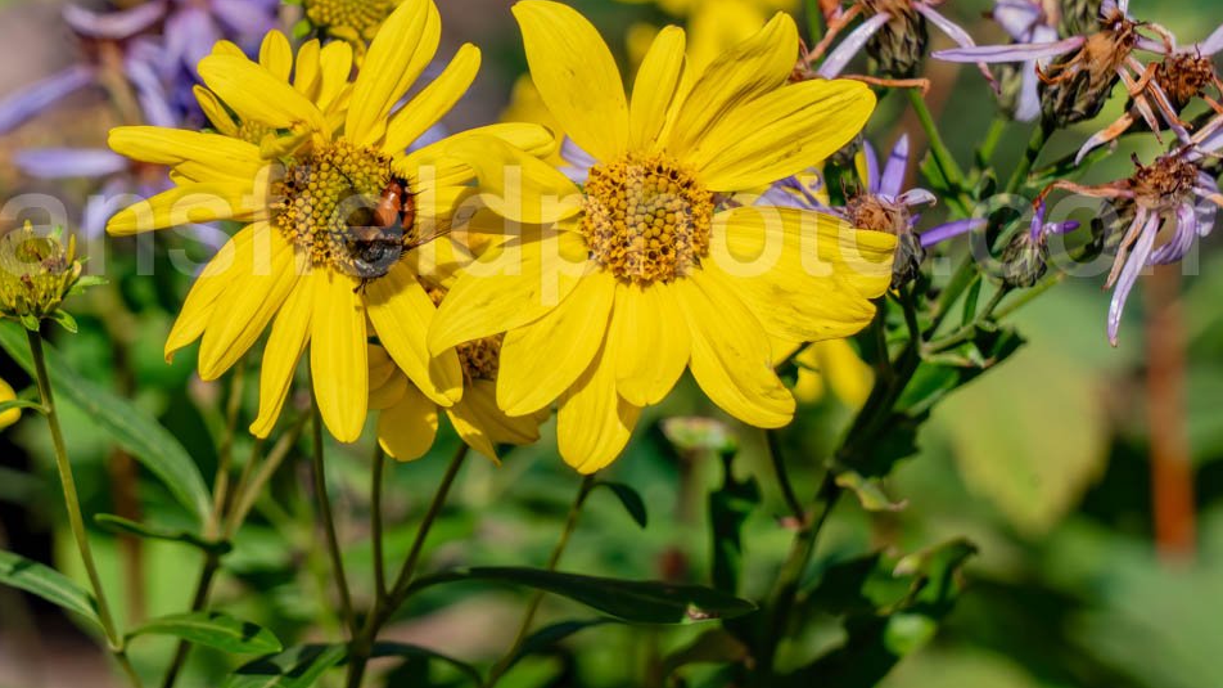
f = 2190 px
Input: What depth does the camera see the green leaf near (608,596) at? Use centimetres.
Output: 22.5 cm
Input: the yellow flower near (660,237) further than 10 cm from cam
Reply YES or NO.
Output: YES
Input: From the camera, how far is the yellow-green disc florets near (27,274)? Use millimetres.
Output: 209 mm
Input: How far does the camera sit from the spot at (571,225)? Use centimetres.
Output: 21.8 cm
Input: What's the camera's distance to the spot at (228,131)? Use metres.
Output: 0.217 m
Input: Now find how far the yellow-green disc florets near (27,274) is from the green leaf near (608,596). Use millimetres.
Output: 67 mm
